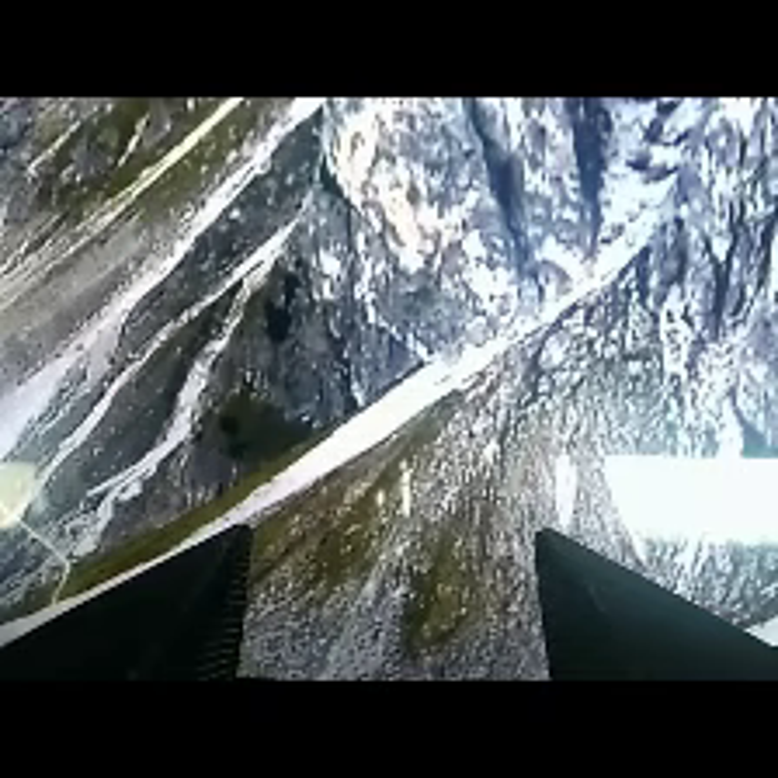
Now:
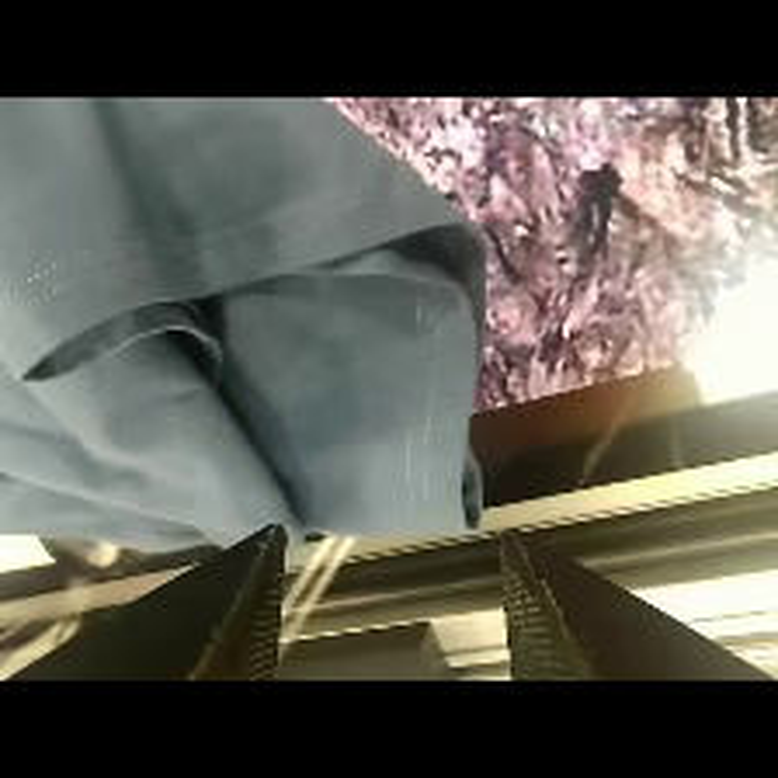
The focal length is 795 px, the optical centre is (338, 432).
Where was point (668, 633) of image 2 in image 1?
on the gripper
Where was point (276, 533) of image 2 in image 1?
on the gripper
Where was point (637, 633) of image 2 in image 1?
on the gripper
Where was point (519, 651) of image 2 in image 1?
on the gripper
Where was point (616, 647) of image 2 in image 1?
on the gripper
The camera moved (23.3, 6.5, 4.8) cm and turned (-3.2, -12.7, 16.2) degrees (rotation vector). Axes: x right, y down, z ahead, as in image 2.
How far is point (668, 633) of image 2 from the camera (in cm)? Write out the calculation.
Match in image 1: it moves with the camera, so can't triangulate
Depth ≈ 11.2 cm
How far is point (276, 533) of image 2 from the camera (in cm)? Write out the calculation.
Match in image 1: it moves with the camera, so can't triangulate
Depth ≈ 15.8 cm
